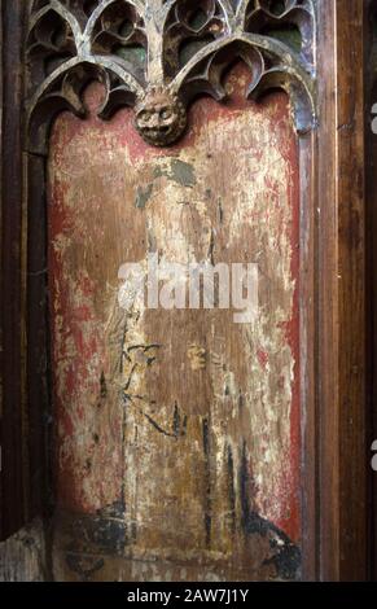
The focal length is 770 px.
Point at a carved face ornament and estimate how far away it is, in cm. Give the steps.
Location: (161, 117)
Opposite edges: (157, 88), (163, 145)
Span in pixels = √((163 − 157)² + (145 − 88)²) = 57 px
Physical span ≈ 7.5 cm
Depth = focal length × physical span ÷ span in pixels = 770 × 7.5 ÷ 57 = 101.3 cm
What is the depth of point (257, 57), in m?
0.975
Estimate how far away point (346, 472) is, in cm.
92.6
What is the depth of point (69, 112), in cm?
106.0
